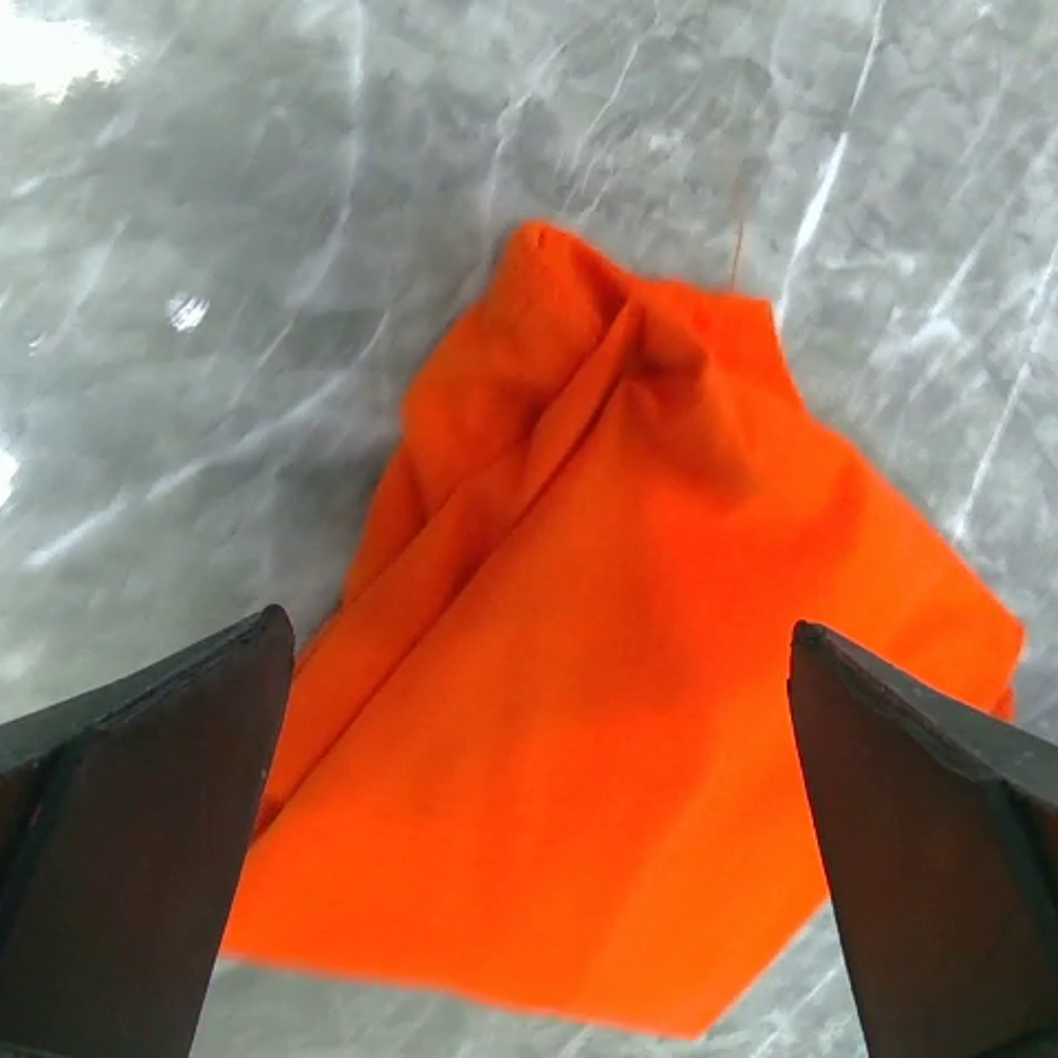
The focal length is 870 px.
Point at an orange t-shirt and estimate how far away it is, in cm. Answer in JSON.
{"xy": [620, 664], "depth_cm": 22.3}
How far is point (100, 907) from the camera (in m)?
0.091
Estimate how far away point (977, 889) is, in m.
0.080
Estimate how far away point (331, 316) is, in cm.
19.6
